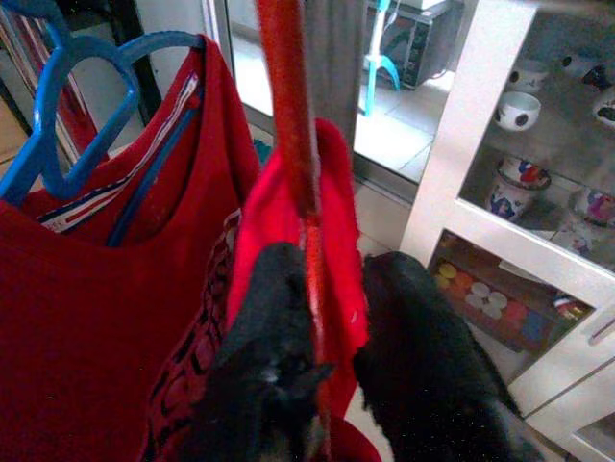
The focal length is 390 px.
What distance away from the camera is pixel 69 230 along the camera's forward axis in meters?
0.184

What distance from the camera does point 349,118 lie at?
1.019 metres

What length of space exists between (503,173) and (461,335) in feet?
1.911

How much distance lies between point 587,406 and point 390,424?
749mm

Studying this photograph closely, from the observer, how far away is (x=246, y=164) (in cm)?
30.7

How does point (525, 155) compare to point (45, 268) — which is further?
point (525, 155)

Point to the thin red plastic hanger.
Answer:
(287,145)

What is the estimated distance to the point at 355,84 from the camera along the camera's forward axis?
952mm

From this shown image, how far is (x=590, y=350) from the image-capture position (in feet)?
1.812

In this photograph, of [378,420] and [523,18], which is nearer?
[378,420]

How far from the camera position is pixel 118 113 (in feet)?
0.649

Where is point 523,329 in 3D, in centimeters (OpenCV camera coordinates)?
(41.9, 20.3, 75.4)

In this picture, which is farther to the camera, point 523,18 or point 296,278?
point 523,18

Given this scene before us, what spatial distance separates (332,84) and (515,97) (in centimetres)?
49.5

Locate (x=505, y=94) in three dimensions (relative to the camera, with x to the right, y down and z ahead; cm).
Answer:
(25.0, -16.3, 49.0)

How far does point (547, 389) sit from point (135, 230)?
2.368 ft

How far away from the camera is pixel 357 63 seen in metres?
0.915

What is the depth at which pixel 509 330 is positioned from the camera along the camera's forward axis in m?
0.782
